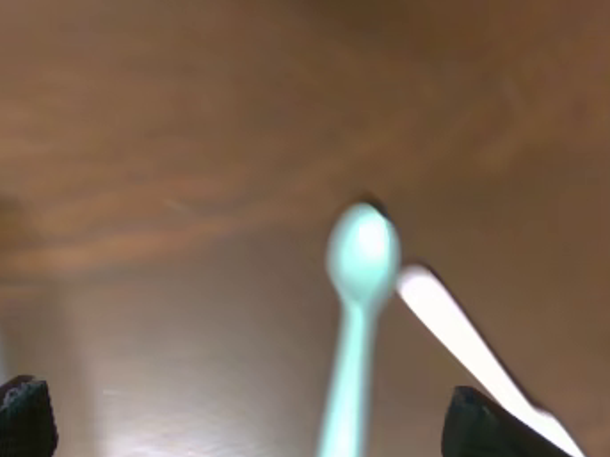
would 9 cm of forward travel leave the gripper short of the white utensil near (425,294)
Yes or no?
yes
Where is the mint-green plastic spoon near (365,240) left-right relative to the gripper fingers, and how far in centimetres?
right: 6.8 cm
How far forward of the tool tip is the mint-green plastic spoon near (365,240), along the tool axis in centimetres?
about 21.7 cm
Should the TCP slide left or right to align with the white utensil near (425,294)?
right
